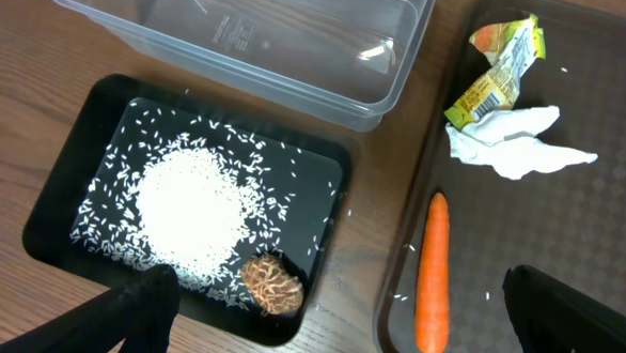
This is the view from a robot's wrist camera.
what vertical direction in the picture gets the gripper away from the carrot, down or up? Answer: up
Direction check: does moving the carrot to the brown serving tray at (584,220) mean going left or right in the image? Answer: right
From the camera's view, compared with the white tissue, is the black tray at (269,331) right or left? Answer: left
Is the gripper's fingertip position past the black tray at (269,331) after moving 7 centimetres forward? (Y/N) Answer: N
